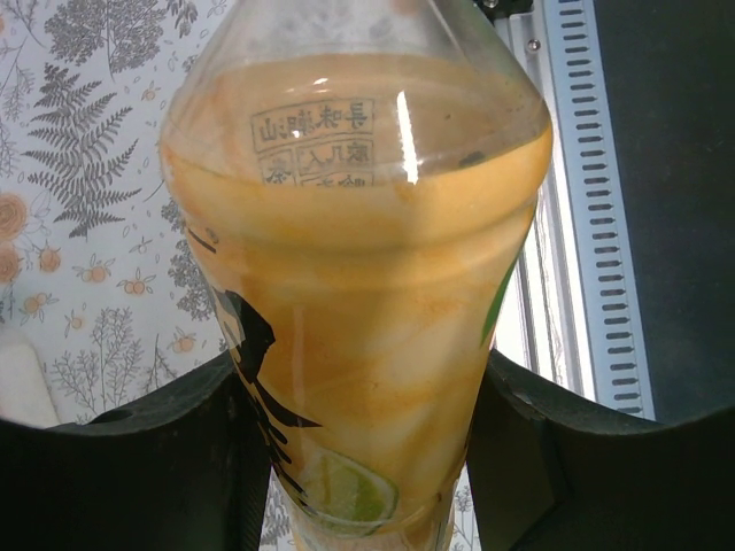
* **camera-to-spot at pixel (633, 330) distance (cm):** 33.8
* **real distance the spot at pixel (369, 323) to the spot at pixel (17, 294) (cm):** 41.9
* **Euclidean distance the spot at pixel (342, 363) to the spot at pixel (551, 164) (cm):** 34.1
